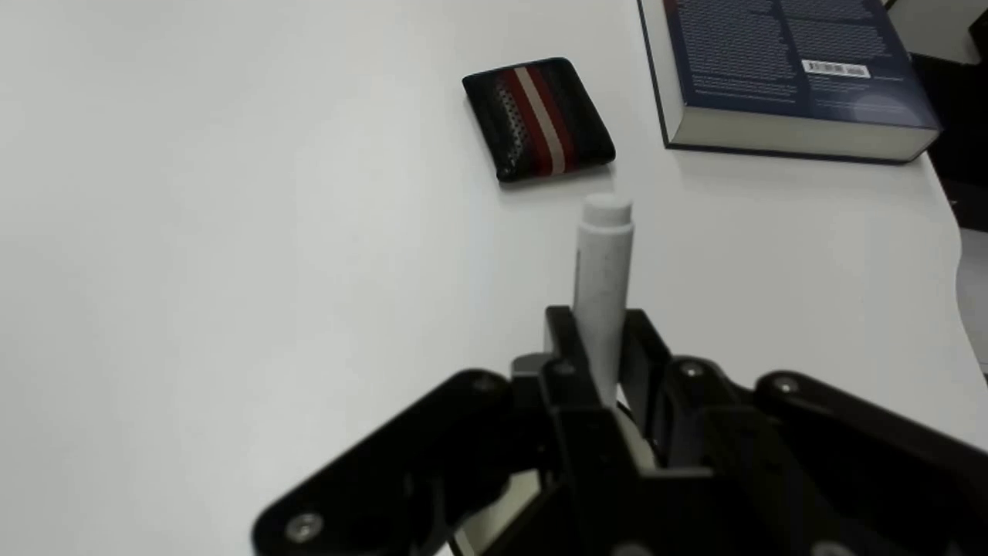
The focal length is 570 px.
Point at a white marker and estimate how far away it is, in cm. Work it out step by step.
Location: (605, 232)
Endpoints: (574, 296), (625, 301)
Size in pixels = sqrt((625 - 574)^2 + (301 - 296)^2) = 51 px
Actual size ≈ 1.4 cm
Depth = focal length * actual size / size in pixels = 570 * 1.4 / 51 = 15.6 cm
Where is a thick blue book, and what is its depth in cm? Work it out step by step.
Location: (783, 79)
Endpoints: (653, 81), (918, 81)
Size in pixels = 918 - 653 = 265 px
Actual size ≈ 20.9 cm
Depth = focal length * actual size / size in pixels = 570 * 20.9 / 265 = 45.0 cm
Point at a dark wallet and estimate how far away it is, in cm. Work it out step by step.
Location: (546, 137)
Endpoints: (483, 132), (594, 106)
Size in pixels = sqrt((594 - 483)^2 + (132 - 106)^2) = 114 px
Actual size ≈ 8.7 cm
Depth = focal length * actual size / size in pixels = 570 * 8.7 / 114 = 43.5 cm
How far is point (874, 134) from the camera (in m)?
0.440
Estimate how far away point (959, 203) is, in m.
0.656
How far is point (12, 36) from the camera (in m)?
0.432
